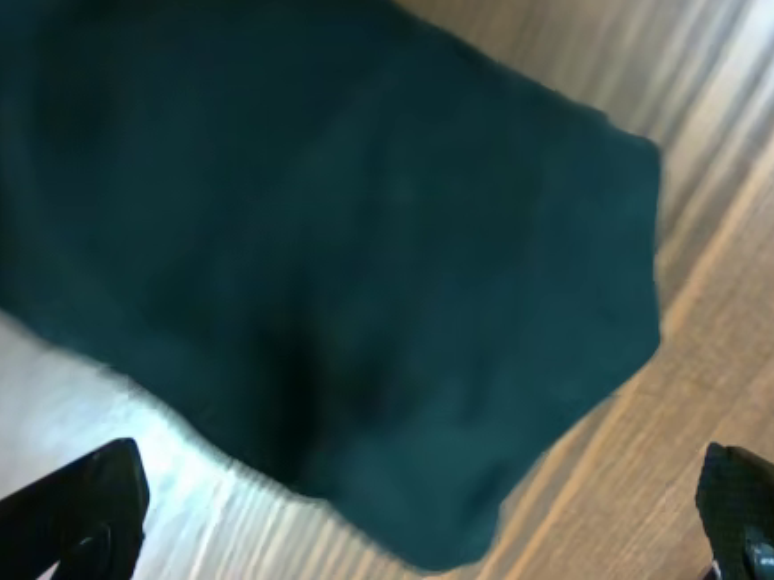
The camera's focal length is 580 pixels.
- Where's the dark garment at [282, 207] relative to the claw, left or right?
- Pretty sure it's left.
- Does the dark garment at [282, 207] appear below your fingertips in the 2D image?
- No.
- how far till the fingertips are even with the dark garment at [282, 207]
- 8.4 centimetres more.
